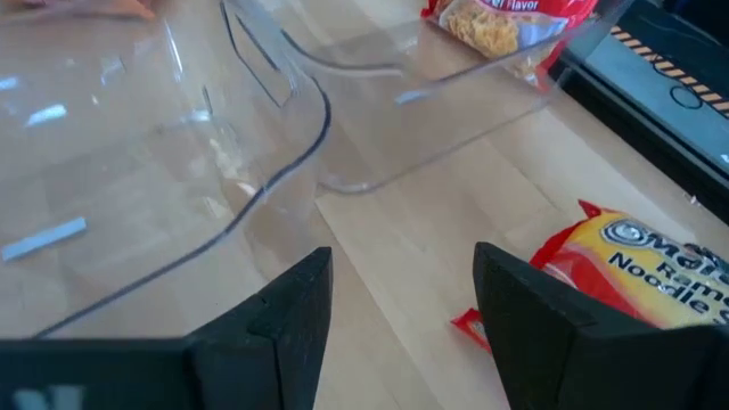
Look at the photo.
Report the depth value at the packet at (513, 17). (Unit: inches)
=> 11.4 in.
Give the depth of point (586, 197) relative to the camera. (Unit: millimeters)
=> 256 mm.
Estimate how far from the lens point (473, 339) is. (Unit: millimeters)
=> 196 mm.
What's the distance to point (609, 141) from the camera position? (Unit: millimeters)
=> 290 mm.
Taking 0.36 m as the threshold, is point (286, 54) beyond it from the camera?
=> Nope.
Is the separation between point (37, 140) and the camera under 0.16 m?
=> Nope.
